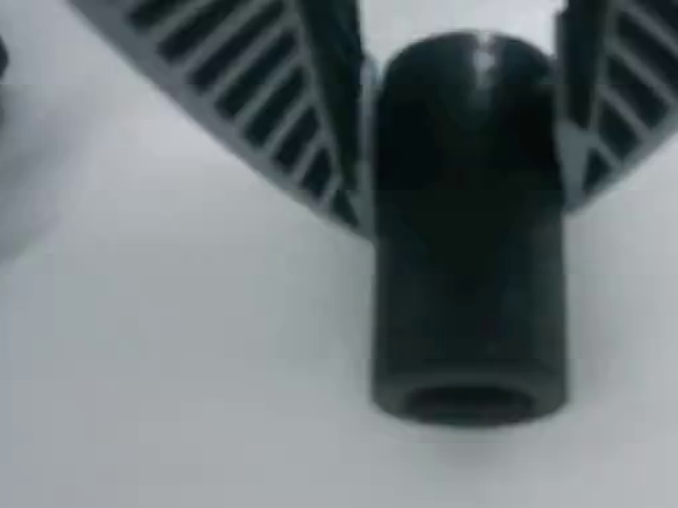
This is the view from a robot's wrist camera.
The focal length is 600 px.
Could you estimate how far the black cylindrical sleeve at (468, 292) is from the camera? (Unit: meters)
Estimated at 0.080 m.
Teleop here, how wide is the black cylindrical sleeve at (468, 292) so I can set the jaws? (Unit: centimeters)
2.8 cm, roughly.
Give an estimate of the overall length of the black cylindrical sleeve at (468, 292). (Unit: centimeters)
I'd guess 6.1 cm.
